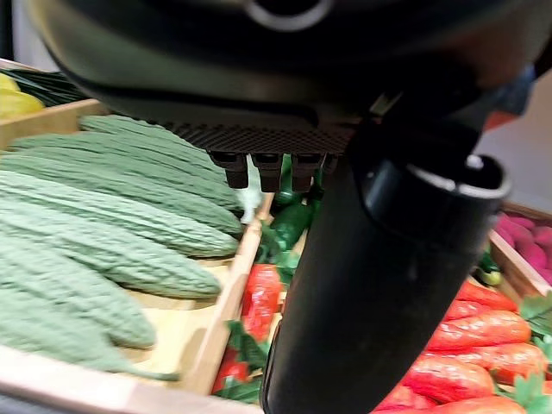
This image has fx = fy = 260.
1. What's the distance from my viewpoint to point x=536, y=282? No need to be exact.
13 inches
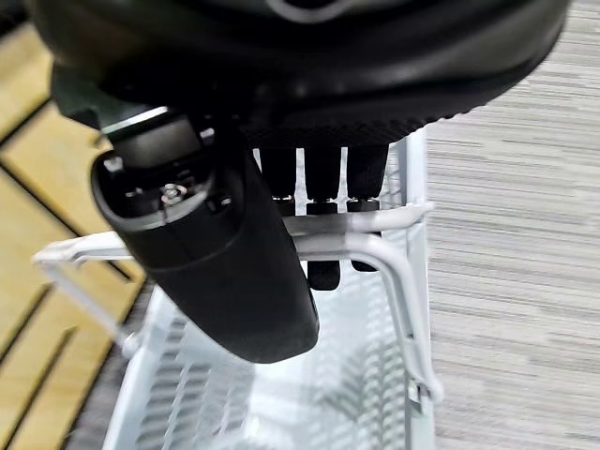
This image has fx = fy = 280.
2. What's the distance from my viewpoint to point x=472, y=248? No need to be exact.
29 inches
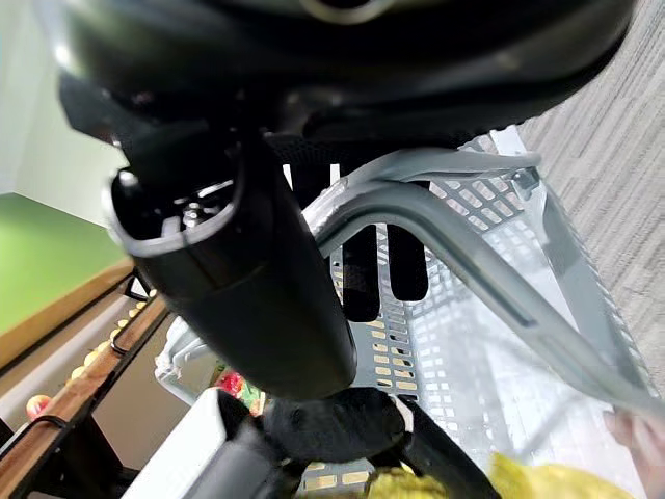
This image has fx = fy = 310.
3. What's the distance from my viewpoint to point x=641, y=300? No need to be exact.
27 inches
